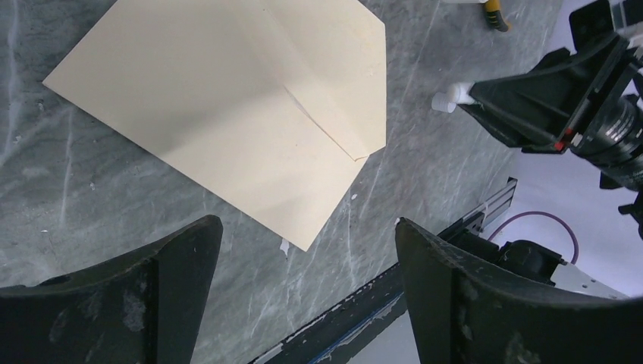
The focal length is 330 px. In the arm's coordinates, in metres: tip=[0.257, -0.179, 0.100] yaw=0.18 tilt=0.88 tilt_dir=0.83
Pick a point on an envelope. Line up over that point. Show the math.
Envelope: at (237, 83)
Spot straight below the gripper: (213, 170)
Offset right in the image ≈ 0.022 m
Offset up in the image ≈ 0.053 m
Image right, in the arm's axes = (cos(yaw), sin(yaw)) = (cos(0.18), sin(0.18)) = (0.984, 0.179)
Image up, in the arm's axes = (-sin(yaw), cos(yaw)) = (-0.179, 0.984)
Move = offset right × image right + offset up × image up = 0.022 × (0.984, 0.179) + 0.053 × (-0.179, 0.984) = (0.012, 0.056) m
New position = tip + move = (0.257, -0.179) + (0.012, 0.056) = (0.269, -0.123) m
Distance to move = √(0.012² + 0.056²) = 0.057 m
Lined up to begin with (within 0.02 m)? 0.057 ≥ 0.02, so no
